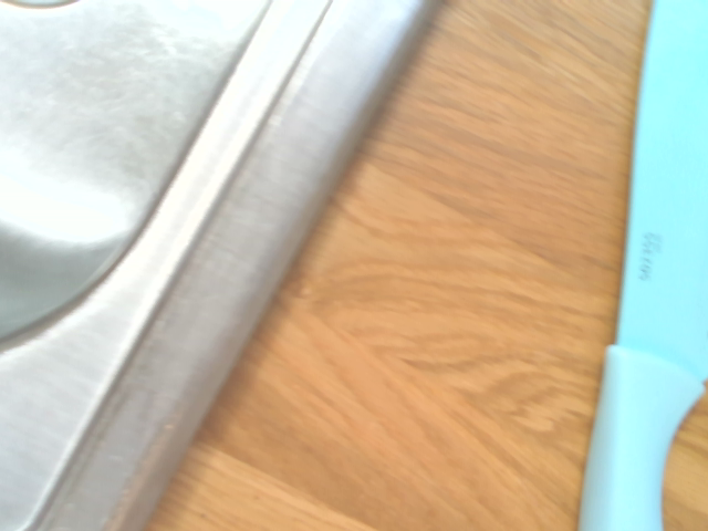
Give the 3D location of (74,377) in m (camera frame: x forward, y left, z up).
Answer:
(0.194, 0.081, -0.034)

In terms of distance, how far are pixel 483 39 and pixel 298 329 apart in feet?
0.344

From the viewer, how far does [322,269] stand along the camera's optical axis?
205mm

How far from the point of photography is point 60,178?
0.195m

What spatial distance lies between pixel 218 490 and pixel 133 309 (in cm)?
6.1

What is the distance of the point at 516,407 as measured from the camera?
21.1 cm

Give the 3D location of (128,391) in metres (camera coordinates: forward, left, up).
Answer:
(0.192, 0.064, -0.037)

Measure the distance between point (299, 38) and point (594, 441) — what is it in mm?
153

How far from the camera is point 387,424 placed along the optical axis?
0.209 m

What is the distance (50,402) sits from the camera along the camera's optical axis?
0.639 ft

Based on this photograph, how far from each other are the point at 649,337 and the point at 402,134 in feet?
0.325

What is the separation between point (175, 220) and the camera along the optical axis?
194 mm

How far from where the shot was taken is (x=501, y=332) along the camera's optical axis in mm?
210

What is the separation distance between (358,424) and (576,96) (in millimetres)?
121

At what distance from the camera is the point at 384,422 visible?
0.685 ft

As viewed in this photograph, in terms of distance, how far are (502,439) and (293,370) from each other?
2.73 inches

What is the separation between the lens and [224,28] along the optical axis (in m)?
0.196

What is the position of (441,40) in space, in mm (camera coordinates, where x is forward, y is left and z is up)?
(204, -26, 66)
